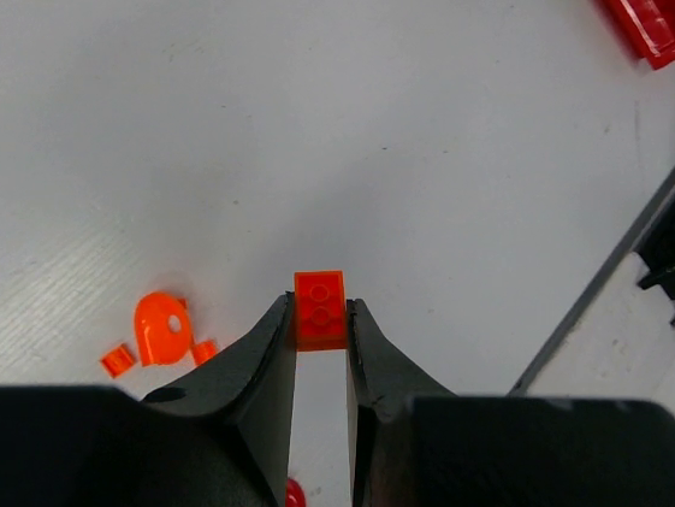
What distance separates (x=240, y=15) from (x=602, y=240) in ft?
1.285

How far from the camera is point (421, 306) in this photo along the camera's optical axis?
1.281 feet

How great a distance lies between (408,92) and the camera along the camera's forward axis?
395 mm

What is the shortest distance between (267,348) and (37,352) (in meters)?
0.265

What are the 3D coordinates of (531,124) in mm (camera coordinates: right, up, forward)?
(182, 121, 438)

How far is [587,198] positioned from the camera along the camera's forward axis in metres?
0.459

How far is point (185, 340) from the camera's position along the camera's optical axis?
1.022 ft

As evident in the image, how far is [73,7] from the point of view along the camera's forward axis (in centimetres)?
31.1

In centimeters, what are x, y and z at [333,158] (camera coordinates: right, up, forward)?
(-0.3, 7.5, 36.9)

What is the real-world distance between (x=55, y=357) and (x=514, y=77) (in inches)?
17.12

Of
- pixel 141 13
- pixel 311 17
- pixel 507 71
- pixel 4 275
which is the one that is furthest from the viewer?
pixel 507 71

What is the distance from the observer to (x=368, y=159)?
0.379 meters

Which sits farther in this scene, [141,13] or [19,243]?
[141,13]

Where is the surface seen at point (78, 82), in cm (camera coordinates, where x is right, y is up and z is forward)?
(-17.1, 11.3, 31.0)

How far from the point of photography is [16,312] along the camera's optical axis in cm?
29.3

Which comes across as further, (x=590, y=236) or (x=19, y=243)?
(x=590, y=236)

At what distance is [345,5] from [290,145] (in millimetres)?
128

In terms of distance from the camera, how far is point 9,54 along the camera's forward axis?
297 mm

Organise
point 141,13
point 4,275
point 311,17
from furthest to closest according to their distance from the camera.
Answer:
point 311,17 → point 141,13 → point 4,275

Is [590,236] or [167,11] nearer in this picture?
[167,11]

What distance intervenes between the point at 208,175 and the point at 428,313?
8.13 inches

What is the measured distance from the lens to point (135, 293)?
1.038ft

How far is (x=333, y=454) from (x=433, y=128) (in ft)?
1.305
